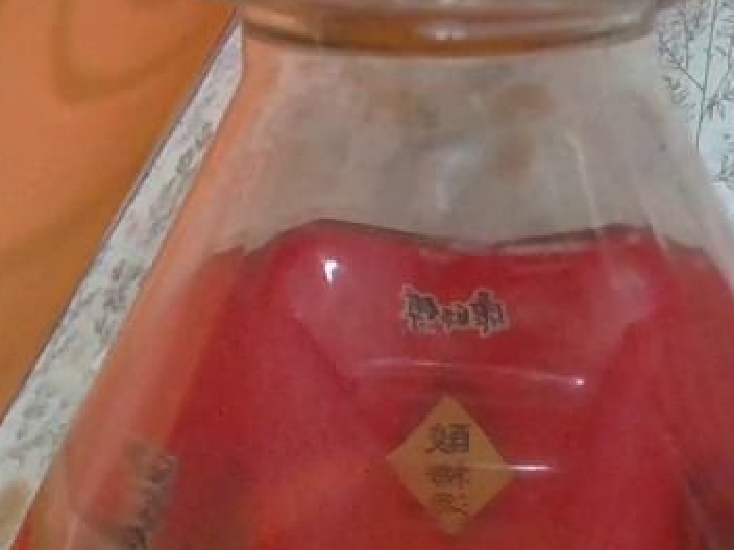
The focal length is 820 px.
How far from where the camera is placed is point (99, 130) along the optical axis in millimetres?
632

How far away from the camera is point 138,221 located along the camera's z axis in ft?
1.854

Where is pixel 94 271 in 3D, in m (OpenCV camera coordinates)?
(-0.180, -0.003, 0.564)

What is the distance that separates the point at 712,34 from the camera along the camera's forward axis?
1.069 feet

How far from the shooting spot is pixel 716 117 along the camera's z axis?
0.301m

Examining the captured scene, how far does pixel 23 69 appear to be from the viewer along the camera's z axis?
59.1 centimetres

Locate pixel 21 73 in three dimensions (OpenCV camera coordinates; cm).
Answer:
(-24.1, -14.2, 59.0)

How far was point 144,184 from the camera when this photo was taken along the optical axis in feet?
1.956

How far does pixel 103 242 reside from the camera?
58.6 cm

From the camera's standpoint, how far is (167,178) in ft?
1.889

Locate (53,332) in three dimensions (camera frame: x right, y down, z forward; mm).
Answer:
(-207, 37, 568)

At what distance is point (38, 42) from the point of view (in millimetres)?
598
